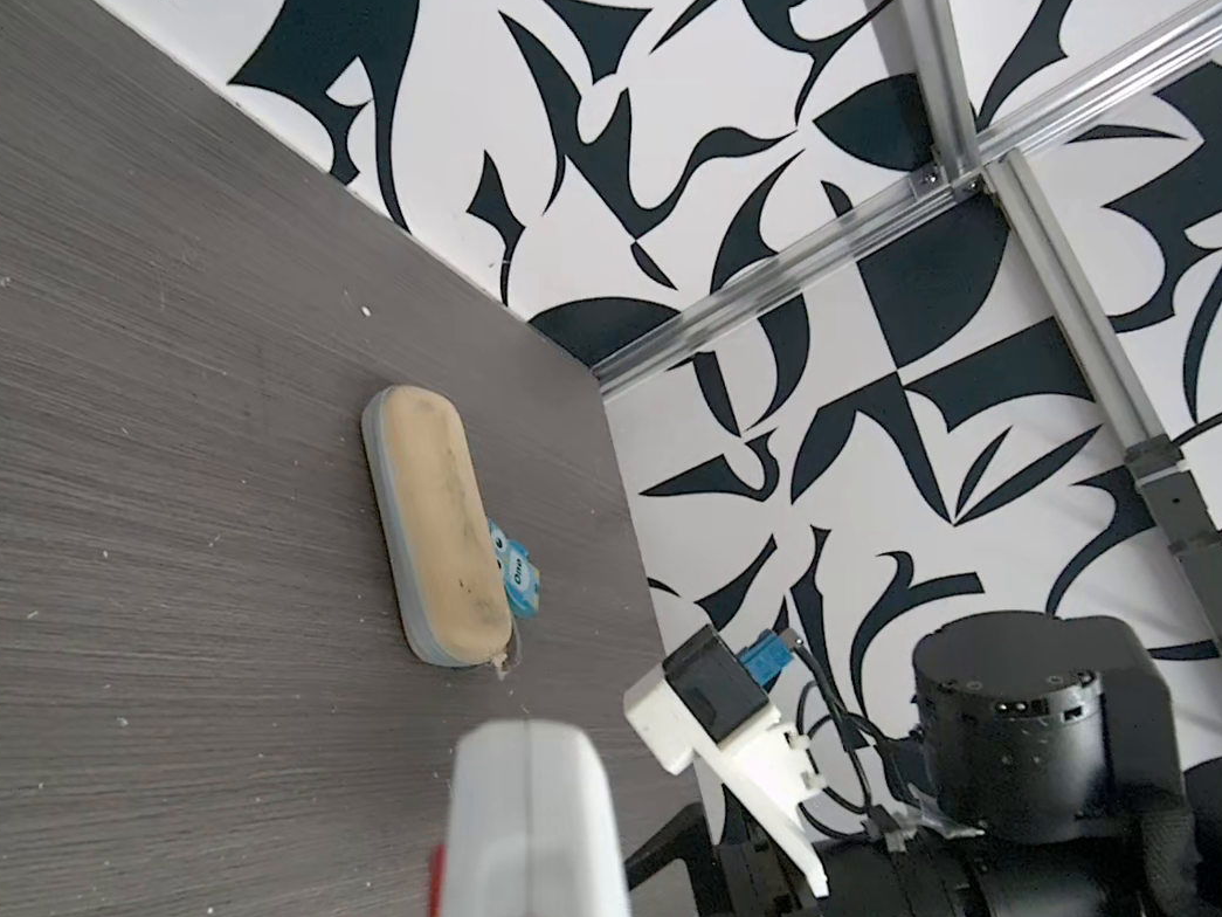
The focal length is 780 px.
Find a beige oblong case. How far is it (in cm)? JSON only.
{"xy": [442, 544], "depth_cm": 48.9}
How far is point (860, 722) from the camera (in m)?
0.767
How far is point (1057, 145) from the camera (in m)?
0.748
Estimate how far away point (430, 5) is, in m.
0.547
